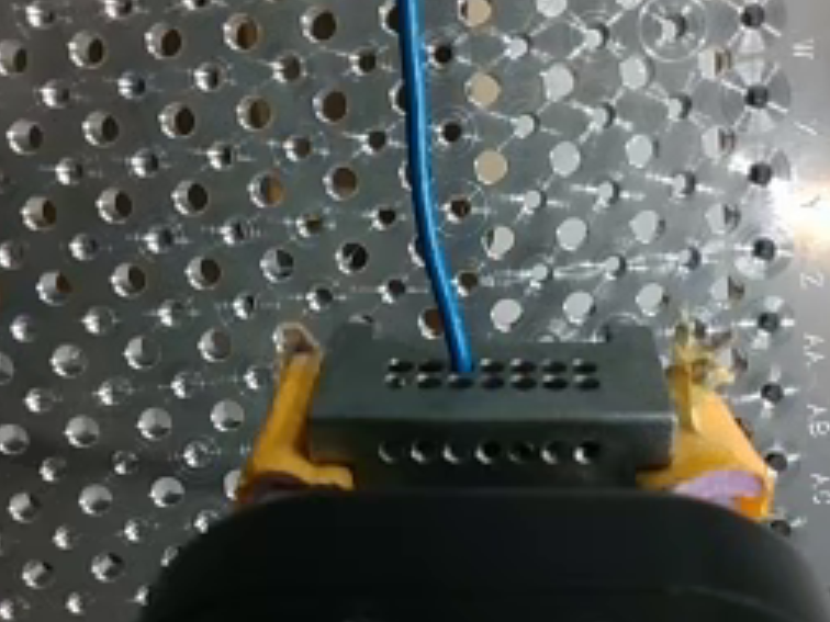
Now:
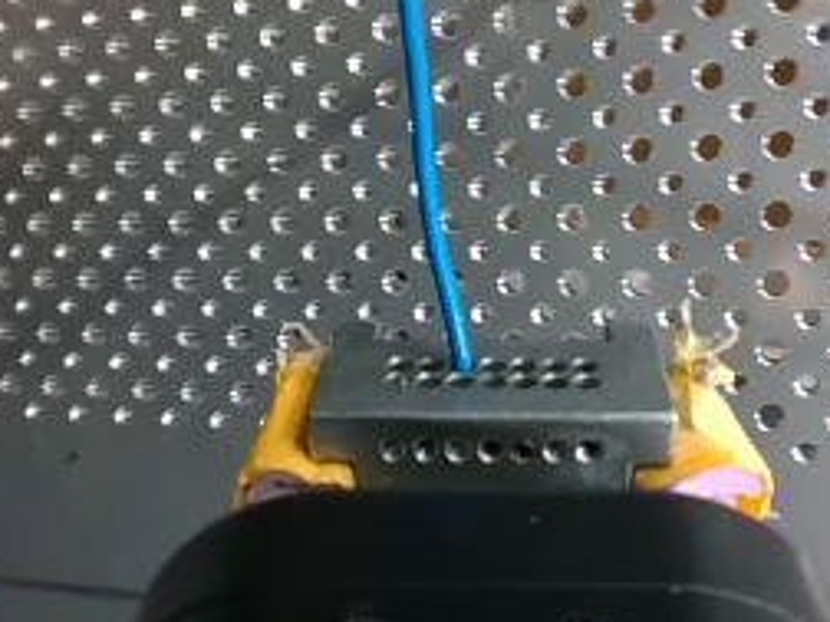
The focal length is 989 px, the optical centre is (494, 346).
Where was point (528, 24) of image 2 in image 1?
out of view
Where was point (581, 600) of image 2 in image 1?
on the gripper
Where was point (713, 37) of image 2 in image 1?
out of view
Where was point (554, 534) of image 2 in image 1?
on the gripper
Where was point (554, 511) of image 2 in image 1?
on the gripper
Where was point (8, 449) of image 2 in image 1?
out of view
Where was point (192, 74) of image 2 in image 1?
out of view
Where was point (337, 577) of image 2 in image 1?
on the gripper
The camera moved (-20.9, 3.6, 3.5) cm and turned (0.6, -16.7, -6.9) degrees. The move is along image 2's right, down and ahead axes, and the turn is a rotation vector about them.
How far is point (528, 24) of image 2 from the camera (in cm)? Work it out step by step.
Same point in image 1: out of view, so can't triangulate
Depth ~ 31.8 cm
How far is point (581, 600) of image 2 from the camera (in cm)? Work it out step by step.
Same point in image 1: it moves with the camera, so can't triangulate
Depth ~ 7.8 cm
